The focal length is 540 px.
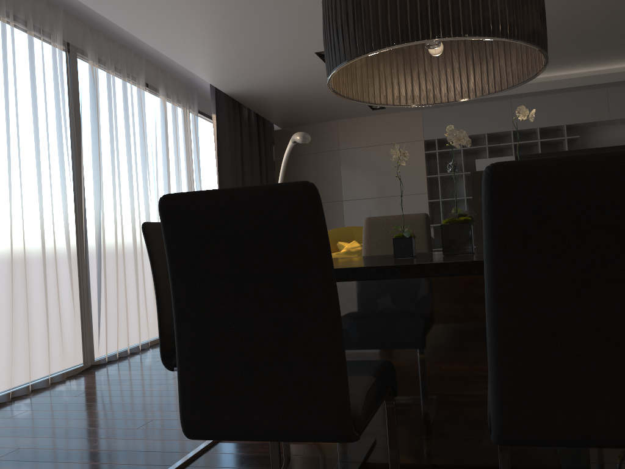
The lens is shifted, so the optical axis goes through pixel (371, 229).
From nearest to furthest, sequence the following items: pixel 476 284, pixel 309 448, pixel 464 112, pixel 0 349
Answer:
pixel 476 284 → pixel 309 448 → pixel 0 349 → pixel 464 112

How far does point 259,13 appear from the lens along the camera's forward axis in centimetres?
383

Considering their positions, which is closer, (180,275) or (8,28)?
(180,275)

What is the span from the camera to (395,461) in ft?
5.23

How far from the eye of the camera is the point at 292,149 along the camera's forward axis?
298 inches

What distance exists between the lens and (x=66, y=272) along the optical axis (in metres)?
3.82

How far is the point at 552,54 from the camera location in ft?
18.9

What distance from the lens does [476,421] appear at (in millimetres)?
1902

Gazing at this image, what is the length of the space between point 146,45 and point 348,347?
12.9 feet

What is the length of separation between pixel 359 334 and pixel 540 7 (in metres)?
1.29

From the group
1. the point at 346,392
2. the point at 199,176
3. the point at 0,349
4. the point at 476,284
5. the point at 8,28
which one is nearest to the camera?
the point at 346,392

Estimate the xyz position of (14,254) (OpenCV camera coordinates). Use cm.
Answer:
(-227, 16, 341)

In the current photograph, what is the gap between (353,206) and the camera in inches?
285

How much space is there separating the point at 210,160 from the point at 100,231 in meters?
2.59

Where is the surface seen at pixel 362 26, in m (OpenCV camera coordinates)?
(-0.03, -0.63, 1.68)

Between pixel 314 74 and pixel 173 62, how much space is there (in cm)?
137

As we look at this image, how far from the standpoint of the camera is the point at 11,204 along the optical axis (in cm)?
334

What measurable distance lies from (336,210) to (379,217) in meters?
4.36

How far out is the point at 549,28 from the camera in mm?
4996

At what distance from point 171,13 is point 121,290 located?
226cm

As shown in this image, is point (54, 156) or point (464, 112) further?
point (464, 112)

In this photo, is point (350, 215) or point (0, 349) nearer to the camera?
point (0, 349)

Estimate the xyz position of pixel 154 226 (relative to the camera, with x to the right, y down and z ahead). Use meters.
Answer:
(-0.85, -0.01, 2.10)
